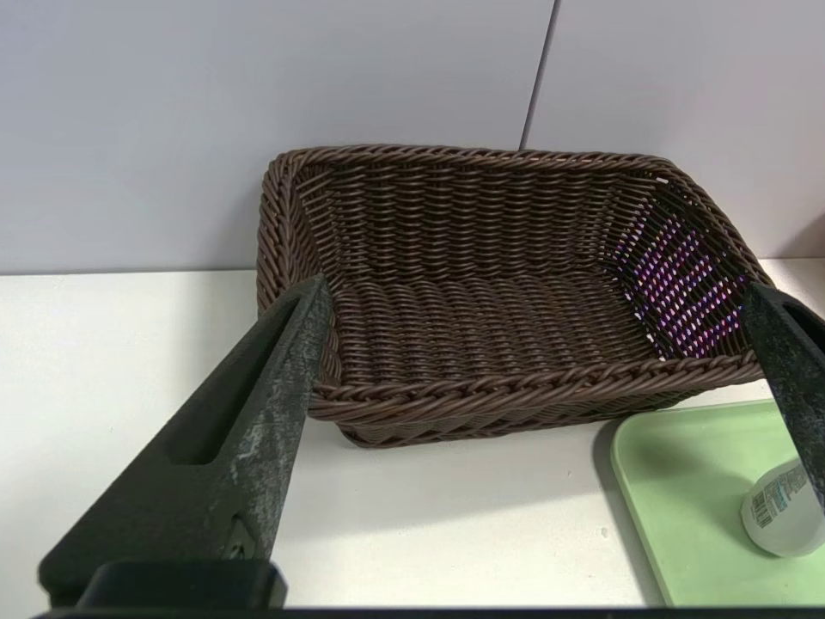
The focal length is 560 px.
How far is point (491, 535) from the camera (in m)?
0.31
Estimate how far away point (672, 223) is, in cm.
41.0
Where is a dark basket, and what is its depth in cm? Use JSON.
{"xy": [492, 284], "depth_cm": 43.4}
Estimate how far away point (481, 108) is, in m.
0.36
